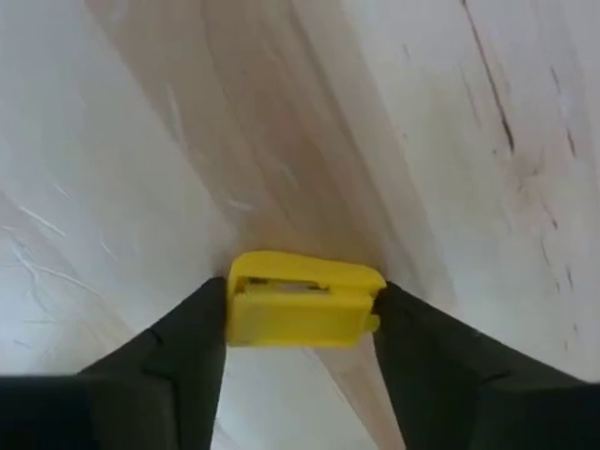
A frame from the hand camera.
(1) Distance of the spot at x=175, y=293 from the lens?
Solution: 10.6 centimeters.
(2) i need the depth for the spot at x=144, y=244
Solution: 9.8 centimeters.
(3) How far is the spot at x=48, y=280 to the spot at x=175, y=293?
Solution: 3.4 centimeters.
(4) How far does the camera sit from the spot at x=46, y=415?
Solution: 3.3 centimeters.
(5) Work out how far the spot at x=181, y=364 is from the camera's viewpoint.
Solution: 6.3 centimeters.
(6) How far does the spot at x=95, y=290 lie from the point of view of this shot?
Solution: 10.3 centimeters.
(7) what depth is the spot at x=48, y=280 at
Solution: 10.1 centimeters.
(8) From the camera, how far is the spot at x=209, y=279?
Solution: 10.2 centimeters.
